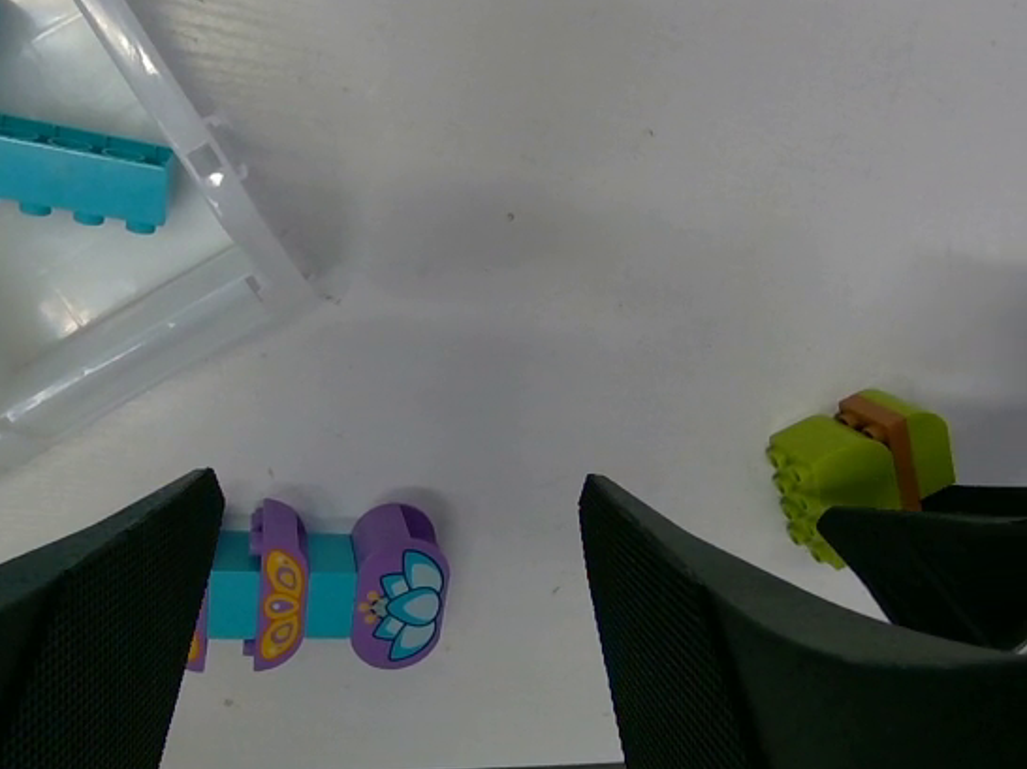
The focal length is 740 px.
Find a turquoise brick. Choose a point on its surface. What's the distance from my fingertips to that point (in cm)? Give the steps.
Where the fingertips would meet: at (396, 483), depth ≈ 14.9 cm
Turquoise brick: at (330, 551), depth ≈ 30.7 cm
Forward = object depth − fingertip depth = 30.7 − 14.9 = 15.8 cm
Right of the fingertips ≈ -3.4 cm
Down from the fingertips ≈ 4.7 cm
Distance = √(forward² + right² + down²) = √(15.8² + (-3.4)² + 4.7²) = 16.8 cm
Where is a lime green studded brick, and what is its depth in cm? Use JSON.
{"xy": [828, 467], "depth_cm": 32.1}
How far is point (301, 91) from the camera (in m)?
0.259
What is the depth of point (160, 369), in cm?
24.8
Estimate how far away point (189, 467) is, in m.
0.298
